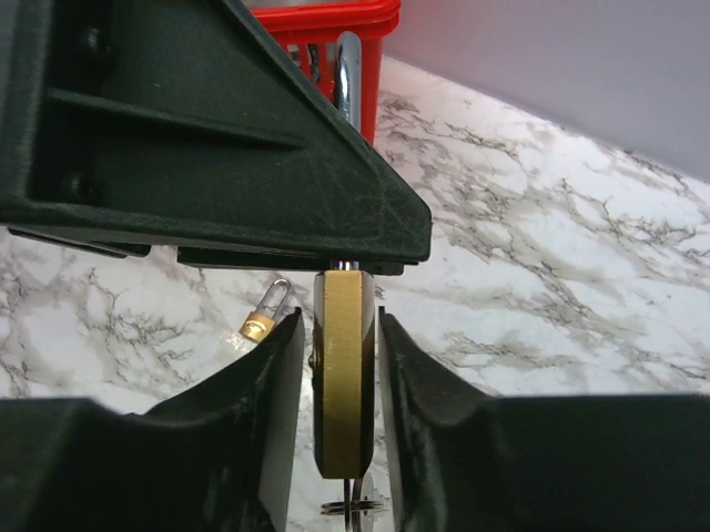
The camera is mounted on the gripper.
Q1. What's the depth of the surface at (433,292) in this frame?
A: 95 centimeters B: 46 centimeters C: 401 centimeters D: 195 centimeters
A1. B: 46 centimeters

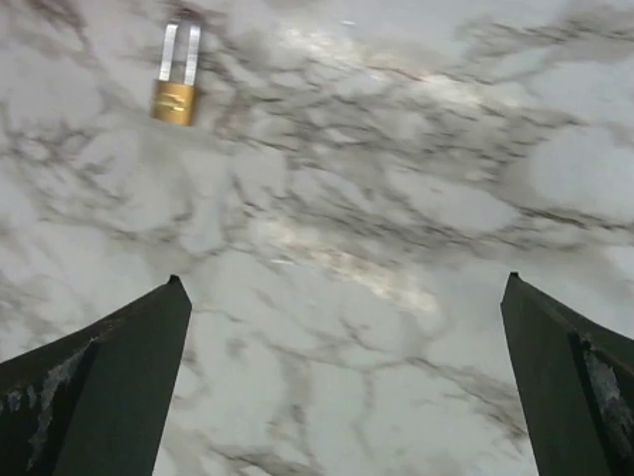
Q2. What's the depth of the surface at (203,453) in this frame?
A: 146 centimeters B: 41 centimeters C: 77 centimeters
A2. B: 41 centimeters

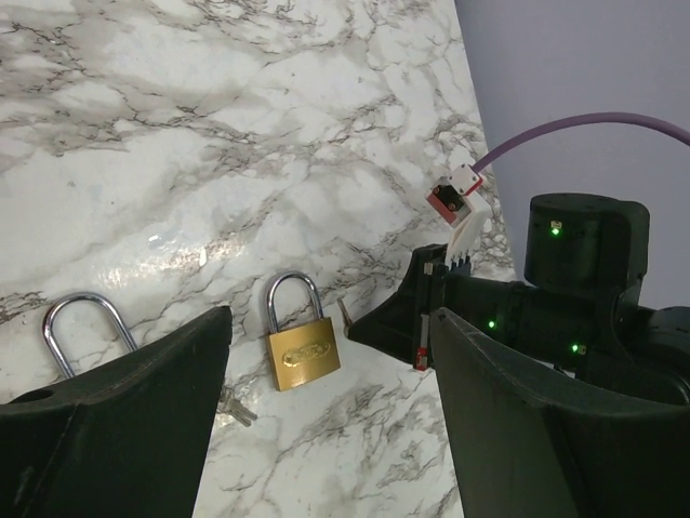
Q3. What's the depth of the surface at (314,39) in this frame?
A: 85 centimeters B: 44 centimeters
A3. B: 44 centimeters

